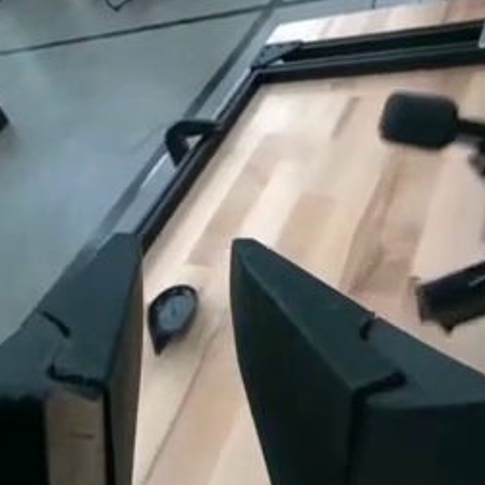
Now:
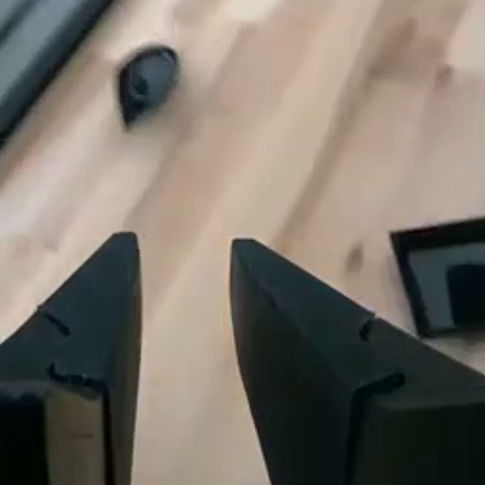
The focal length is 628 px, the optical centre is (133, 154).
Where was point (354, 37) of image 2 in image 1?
[337, 263]
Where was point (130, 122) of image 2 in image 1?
[160, 349]
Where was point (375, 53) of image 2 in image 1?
[356, 273]
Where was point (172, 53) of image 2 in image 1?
[192, 290]
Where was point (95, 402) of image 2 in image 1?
on the gripper
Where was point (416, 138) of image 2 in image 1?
hidden
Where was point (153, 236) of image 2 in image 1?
[187, 446]
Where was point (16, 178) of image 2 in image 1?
hidden
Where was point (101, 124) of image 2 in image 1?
hidden
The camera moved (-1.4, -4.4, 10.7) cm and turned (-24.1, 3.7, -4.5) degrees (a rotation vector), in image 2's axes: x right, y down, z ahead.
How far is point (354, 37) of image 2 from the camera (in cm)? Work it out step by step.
In image 1: (337, 263)
Lens distortion: small
With the camera's turn undone = (337, 263) rotated by (24.1, -3.7, 4.5) degrees = (296, 9)
Shift in x = 296 − 354 = -58 px
Pixels from centre = 296 − 133 = 163 px
Depth = (focal length × move right − pixels from centre × move ahead) / shift = (628 × (-1.4) − 163 × 10.7) / (-58) = (-879.2 − 1744.1) / (-58) = -2623.3 / (-58) = 45.2 cm
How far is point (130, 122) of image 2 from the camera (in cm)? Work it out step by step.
In image 1: (160, 349)
Lens distortion: small
With the camera's turn undone = (160, 349) rotated by (24.1, -3.7, 4.5) degrees = (114, 79)
Shift in y = 79 − 122 = -43 px
Pixels from centre = 79 − 154 = -75 px
Depth = (focal length × move down − pixels from centre × move ahead) / shift = (628 × (-4.4) − (-75) × 10.7) / (-43) = (-2763.2 − (-802.5)) / (-43) = -1960.7 / (-43) = 45.6 cm
